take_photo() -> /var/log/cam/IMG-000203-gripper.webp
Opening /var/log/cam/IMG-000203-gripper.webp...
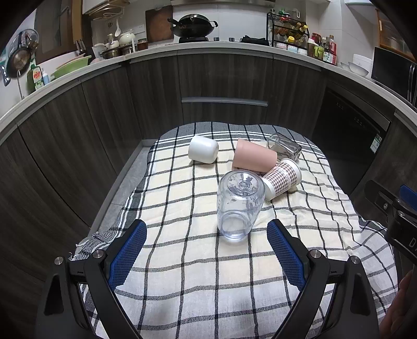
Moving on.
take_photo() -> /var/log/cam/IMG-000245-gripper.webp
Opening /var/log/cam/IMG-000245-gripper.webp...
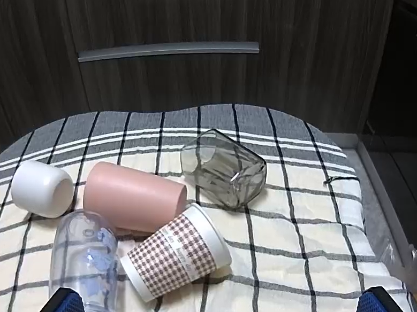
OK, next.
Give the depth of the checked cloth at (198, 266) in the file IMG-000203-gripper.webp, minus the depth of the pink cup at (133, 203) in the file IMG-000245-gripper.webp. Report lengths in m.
-0.098m
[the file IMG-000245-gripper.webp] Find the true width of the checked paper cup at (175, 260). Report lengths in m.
0.058m
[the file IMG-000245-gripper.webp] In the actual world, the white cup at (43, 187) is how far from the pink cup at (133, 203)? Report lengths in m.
0.124m
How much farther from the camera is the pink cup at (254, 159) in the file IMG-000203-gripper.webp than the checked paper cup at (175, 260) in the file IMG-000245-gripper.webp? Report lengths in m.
0.074m
